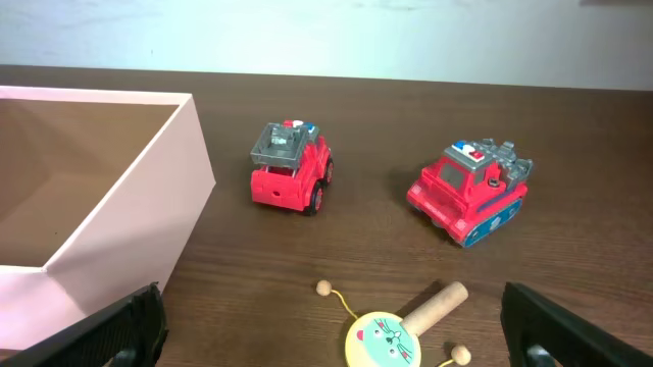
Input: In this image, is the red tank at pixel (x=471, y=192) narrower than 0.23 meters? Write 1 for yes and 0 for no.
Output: 1
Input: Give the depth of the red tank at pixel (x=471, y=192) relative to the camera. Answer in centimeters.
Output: 26.5 centimeters
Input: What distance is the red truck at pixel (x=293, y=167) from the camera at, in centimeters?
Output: 27.5 centimeters
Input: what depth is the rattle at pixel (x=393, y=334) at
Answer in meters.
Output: 0.222 meters
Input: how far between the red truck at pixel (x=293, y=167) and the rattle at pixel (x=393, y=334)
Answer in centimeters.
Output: 14.6 centimeters
